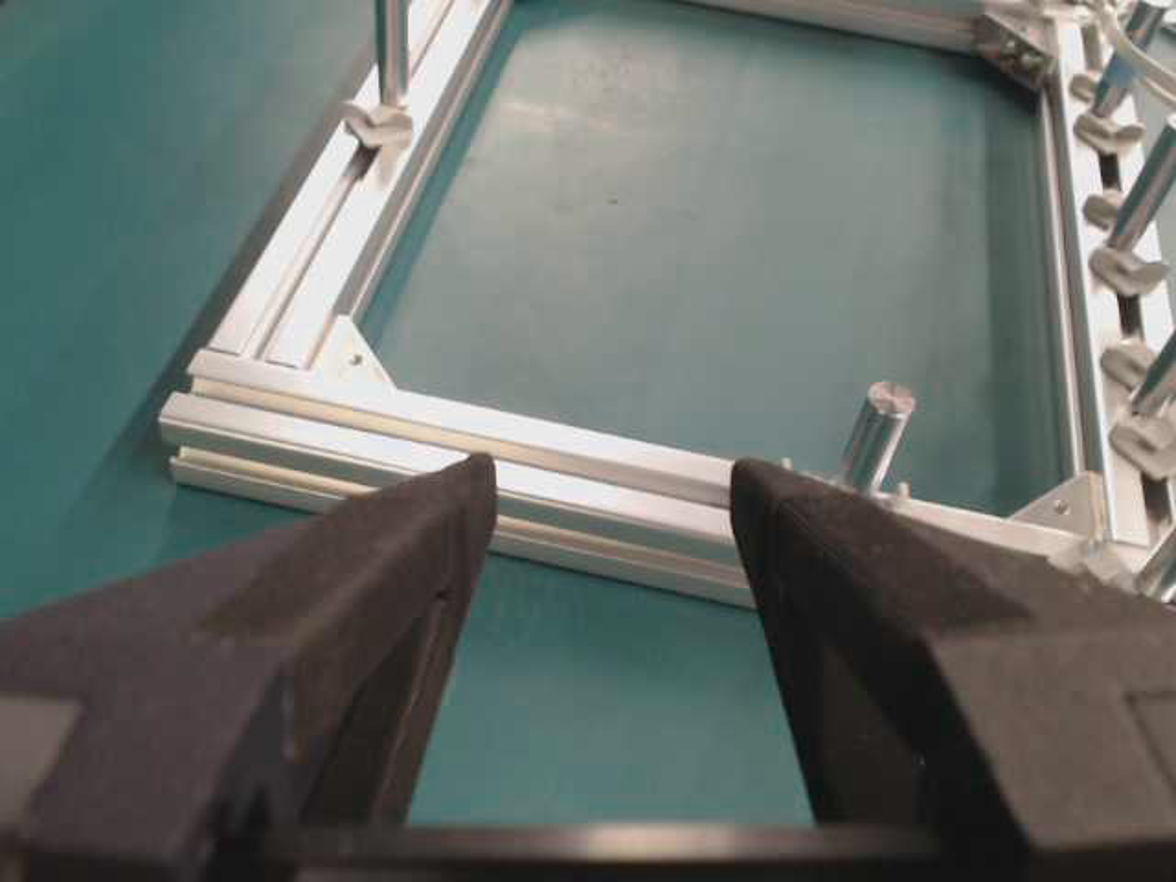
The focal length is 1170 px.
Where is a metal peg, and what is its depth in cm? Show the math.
Pixel: (879, 427)
Edges: (854, 427), (897, 445)
Size in pixels = √((897 - 854)² + (445 - 427)²) = 47 px
Actual size ≈ 1.2 cm
Depth = focal length × actual size / size in pixels = 1170 × 1.2 / 47 = 29.9 cm
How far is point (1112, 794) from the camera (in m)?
0.066
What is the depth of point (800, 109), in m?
0.516
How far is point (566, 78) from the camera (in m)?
0.518
